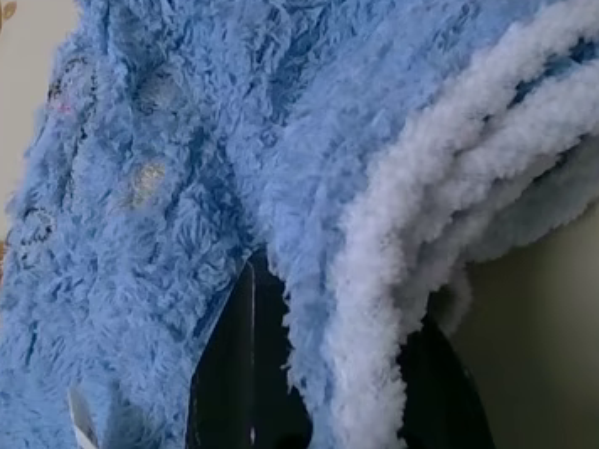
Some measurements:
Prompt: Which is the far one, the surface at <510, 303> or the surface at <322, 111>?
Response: surface at <510, 303>

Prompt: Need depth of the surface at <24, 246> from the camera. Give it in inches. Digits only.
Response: 5.2

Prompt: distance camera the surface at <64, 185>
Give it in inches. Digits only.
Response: 5.1

